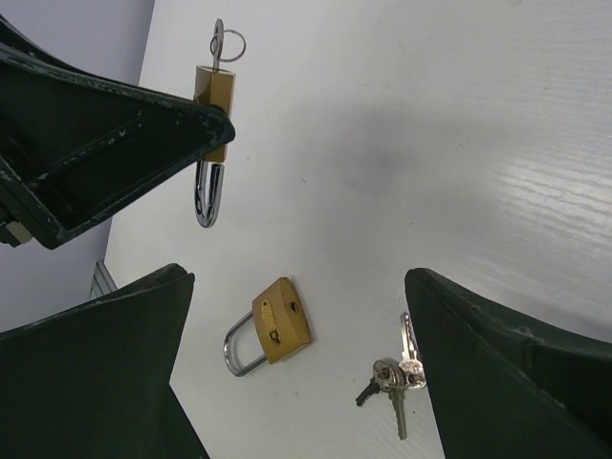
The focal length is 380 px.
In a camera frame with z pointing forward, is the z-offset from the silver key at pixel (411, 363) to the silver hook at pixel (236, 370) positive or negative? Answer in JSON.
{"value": "positive"}
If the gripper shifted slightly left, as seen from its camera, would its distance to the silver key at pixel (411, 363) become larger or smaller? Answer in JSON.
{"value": "larger"}
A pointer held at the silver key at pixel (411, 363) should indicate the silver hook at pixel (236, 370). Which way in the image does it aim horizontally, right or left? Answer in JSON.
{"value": "left"}
